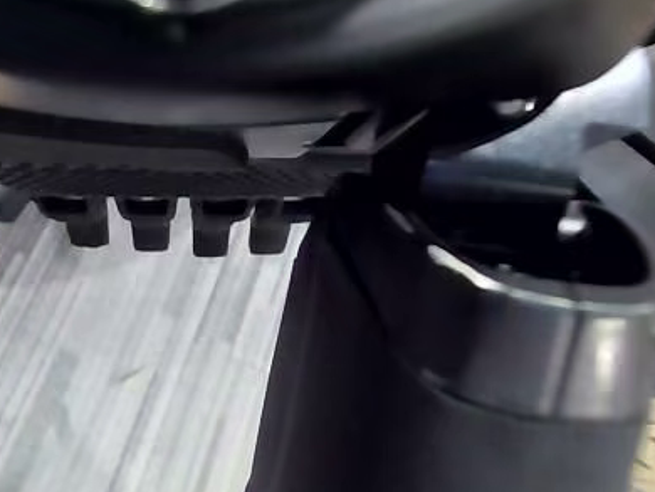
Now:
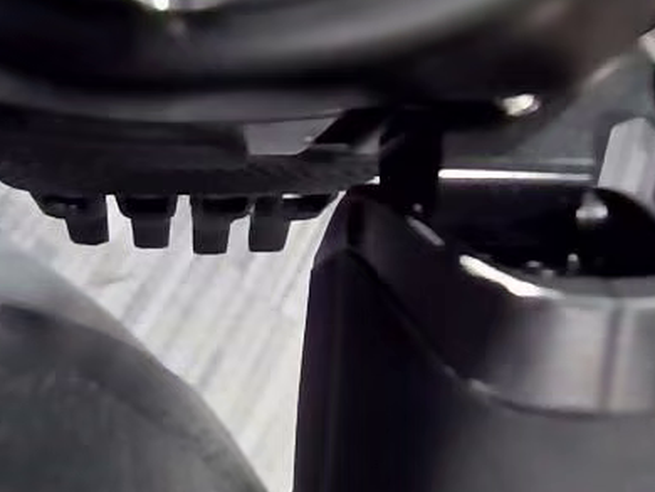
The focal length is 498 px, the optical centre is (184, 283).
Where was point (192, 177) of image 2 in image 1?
on the gripper
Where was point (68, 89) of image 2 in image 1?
on the gripper
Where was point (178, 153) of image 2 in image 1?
on the gripper
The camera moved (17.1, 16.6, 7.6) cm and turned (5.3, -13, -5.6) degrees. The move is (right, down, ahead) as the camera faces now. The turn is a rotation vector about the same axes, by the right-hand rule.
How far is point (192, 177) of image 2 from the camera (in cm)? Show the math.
In image 1: it moves with the camera, so can't triangulate
Estimated depth ~ 7.6 cm
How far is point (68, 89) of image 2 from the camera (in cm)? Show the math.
In image 1: it moves with the camera, so can't triangulate
Estimated depth ~ 5.2 cm
